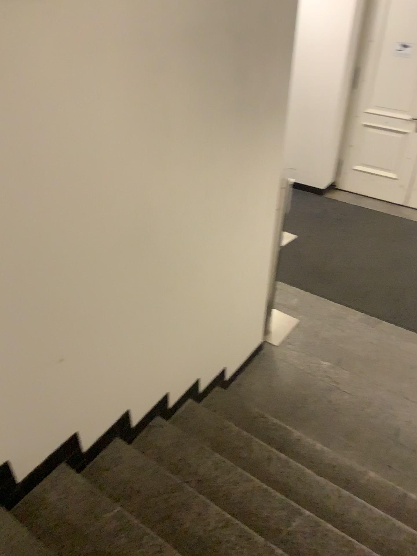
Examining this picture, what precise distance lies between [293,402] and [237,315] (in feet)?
2.51

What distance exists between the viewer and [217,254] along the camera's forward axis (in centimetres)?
249

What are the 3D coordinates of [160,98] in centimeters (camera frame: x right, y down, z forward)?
(-18, -65, 172)

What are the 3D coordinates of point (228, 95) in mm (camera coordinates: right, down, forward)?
(91, -787, 2051)

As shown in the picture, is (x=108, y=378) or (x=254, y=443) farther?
(x=254, y=443)

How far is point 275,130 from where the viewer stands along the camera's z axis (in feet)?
7.88

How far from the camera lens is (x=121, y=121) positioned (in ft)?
5.18

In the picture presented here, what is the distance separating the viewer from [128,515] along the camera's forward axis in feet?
6.00

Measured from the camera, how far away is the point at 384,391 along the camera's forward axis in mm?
3303

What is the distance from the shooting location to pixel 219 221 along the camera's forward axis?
7.82 feet

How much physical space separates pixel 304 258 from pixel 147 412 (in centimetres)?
284

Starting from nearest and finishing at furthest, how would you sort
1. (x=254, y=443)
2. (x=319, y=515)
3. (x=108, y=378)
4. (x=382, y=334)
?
(x=108, y=378) → (x=319, y=515) → (x=254, y=443) → (x=382, y=334)

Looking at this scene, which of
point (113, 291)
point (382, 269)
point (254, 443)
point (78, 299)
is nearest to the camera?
point (78, 299)

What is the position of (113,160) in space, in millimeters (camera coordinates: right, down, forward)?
(-331, -389, 1607)

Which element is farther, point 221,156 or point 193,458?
point 193,458

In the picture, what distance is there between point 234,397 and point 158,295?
1292mm

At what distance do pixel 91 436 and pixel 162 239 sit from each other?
953mm

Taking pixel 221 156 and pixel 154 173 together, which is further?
pixel 221 156

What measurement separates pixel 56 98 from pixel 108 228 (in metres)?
0.51

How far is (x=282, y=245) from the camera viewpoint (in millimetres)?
4973

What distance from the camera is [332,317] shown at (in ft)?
13.0

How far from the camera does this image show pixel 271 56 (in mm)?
2184

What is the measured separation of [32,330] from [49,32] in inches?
36.6
